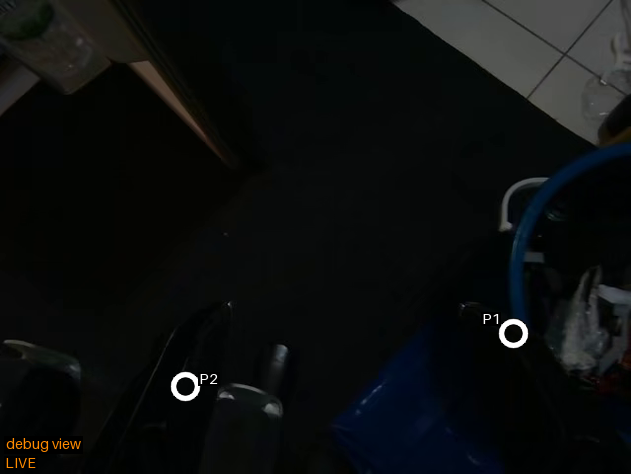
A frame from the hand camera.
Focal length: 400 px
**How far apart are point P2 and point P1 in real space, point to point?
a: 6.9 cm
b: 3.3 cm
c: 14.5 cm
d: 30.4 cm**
a

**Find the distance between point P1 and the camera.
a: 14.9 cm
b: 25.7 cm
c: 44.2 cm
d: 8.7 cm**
d

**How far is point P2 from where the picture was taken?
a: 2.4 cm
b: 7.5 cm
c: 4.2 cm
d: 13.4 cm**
b

